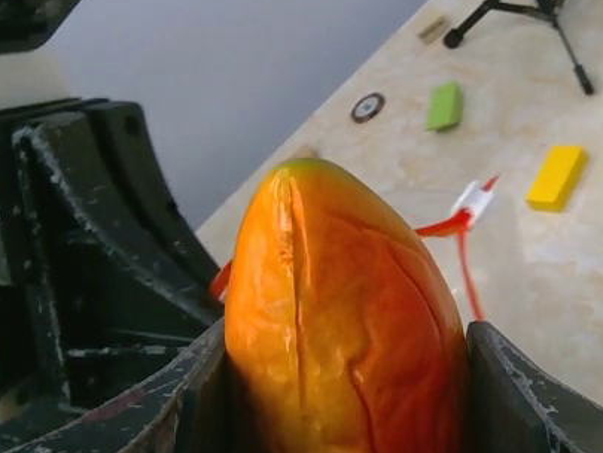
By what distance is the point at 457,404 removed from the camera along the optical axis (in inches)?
4.43

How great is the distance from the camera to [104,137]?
0.222m

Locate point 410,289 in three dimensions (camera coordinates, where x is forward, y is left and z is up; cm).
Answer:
(11.4, -2.0, -1.1)

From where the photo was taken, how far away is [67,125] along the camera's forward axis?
206mm

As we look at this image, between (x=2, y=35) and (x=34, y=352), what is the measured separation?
0.102 meters

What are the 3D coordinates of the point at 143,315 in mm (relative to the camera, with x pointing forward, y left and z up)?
(220, 51, -30)

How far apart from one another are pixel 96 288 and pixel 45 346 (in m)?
0.024

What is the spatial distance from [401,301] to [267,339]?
0.024m

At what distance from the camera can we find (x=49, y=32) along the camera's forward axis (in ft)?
0.727

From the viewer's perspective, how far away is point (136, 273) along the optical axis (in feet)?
0.691

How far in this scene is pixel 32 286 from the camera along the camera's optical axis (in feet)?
0.706

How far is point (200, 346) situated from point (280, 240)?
1.05 inches

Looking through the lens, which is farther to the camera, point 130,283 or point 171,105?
point 171,105

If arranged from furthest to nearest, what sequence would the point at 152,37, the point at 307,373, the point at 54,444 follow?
1. the point at 152,37
2. the point at 307,373
3. the point at 54,444

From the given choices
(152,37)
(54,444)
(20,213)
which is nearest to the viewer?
(54,444)

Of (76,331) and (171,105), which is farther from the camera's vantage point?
(171,105)

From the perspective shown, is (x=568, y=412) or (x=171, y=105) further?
(x=171, y=105)

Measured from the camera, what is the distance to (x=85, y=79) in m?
0.688

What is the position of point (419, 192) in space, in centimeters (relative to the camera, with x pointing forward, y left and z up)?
(53.2, -9.9, 2.8)

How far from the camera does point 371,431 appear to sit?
10.3 cm

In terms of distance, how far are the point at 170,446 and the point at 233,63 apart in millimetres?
692

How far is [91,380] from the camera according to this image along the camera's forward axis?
0.228 meters
